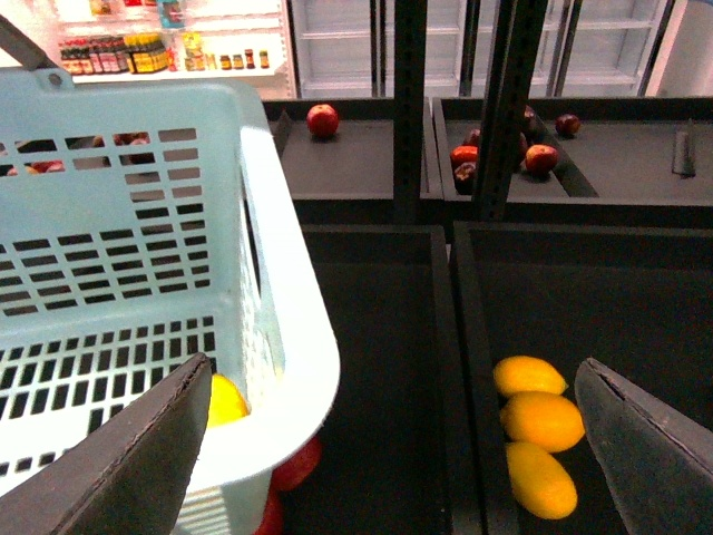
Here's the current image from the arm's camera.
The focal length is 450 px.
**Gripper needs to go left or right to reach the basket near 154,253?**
left

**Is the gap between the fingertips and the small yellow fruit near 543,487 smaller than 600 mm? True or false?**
True

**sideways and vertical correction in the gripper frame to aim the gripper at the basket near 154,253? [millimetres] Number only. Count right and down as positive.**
-173, 96

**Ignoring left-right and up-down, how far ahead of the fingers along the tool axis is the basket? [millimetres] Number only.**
241

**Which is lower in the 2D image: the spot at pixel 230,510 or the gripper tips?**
The spot at pixel 230,510

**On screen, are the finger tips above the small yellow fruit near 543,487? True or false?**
True

